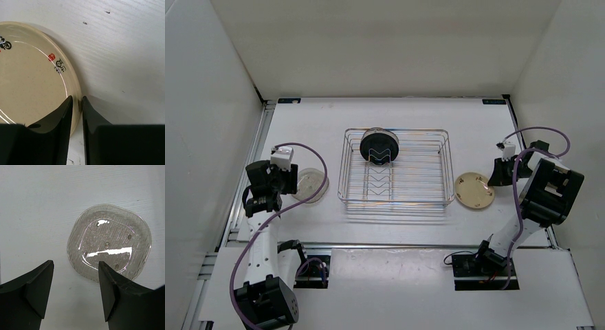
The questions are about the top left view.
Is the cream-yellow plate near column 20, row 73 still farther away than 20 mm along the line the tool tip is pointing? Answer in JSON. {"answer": true}
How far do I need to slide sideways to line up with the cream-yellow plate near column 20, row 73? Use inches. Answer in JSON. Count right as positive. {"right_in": -2.7}
